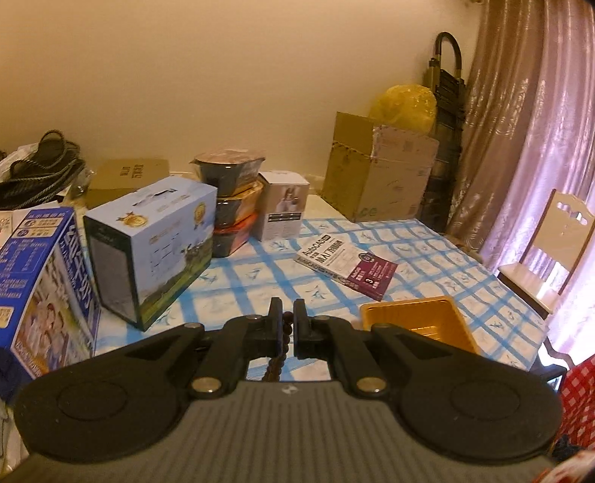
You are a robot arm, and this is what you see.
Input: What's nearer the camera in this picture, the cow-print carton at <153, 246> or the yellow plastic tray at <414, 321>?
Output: In the depth comparison of the cow-print carton at <153, 246> and the yellow plastic tray at <414, 321>, the closer one is the cow-print carton.
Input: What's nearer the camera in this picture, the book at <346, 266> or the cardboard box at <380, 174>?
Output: In the depth comparison of the book at <346, 266> and the cardboard box at <380, 174>, the closer one is the book.
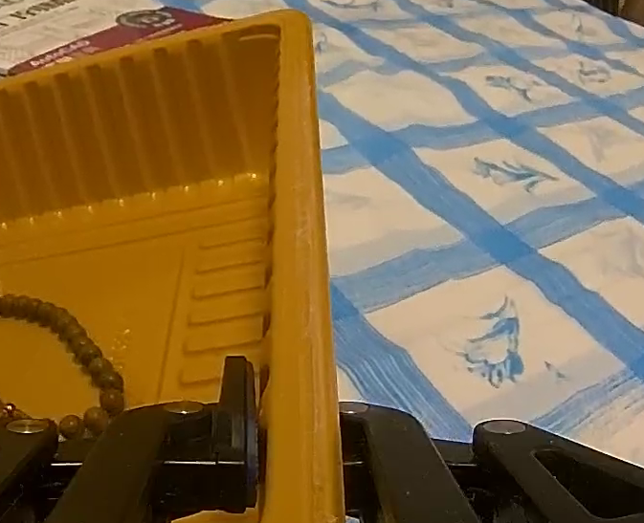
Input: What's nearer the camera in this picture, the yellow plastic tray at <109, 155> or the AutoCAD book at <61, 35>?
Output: In the depth comparison of the yellow plastic tray at <109, 155> and the AutoCAD book at <61, 35>, the closer one is the yellow plastic tray.
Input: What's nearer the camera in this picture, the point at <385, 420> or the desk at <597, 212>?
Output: In the depth comparison of the point at <385, 420> and the desk at <597, 212>, the closer one is the point at <385, 420>.
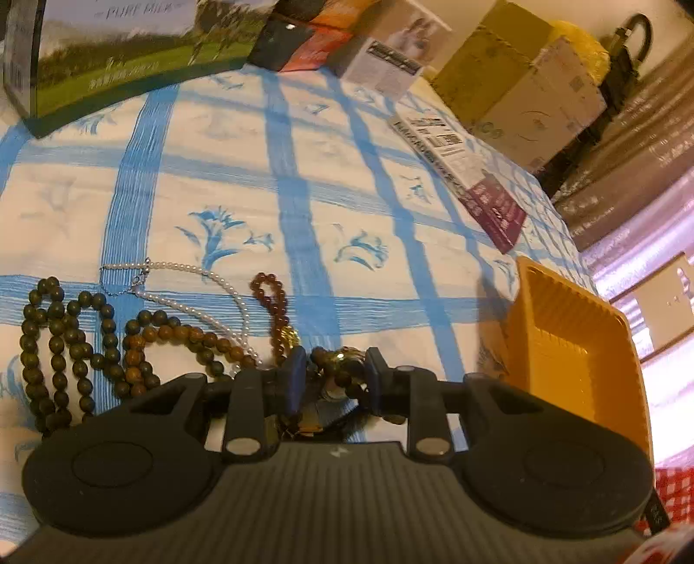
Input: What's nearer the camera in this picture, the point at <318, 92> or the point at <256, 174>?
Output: In the depth comparison of the point at <318, 92> and the point at <256, 174>, the closer one is the point at <256, 174>.
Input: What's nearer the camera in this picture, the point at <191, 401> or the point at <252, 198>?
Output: In the depth comparison of the point at <191, 401> and the point at <252, 198>, the closer one is the point at <191, 401>.
